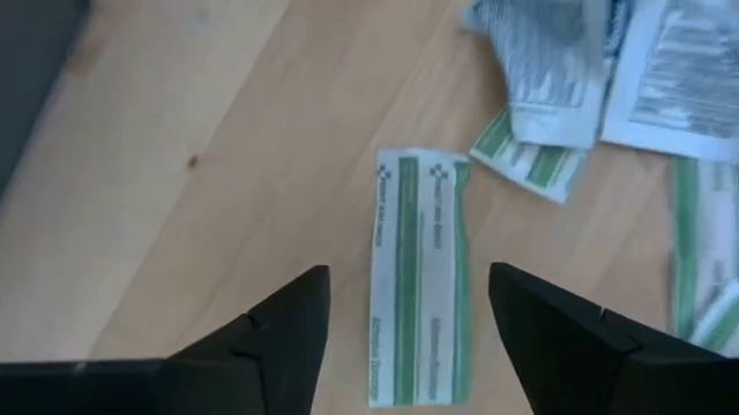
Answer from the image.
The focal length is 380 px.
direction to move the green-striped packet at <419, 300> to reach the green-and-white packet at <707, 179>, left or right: right
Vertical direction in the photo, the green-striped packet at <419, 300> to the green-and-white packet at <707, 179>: up.
